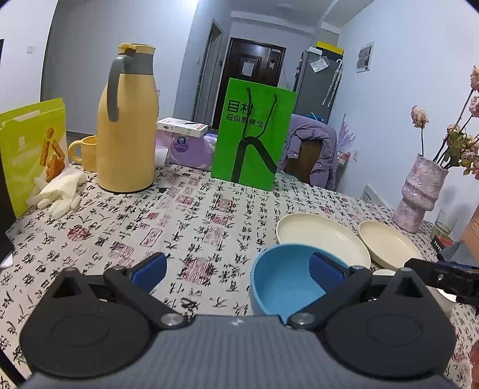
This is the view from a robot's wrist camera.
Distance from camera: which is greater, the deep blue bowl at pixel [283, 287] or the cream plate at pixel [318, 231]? the cream plate
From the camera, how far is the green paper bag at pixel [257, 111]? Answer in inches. 21.0 inches
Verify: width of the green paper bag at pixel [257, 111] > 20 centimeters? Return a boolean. false
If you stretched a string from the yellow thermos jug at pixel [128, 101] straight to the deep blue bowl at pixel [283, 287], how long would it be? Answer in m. 0.417 meters
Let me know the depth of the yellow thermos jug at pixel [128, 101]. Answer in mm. 363 millimeters
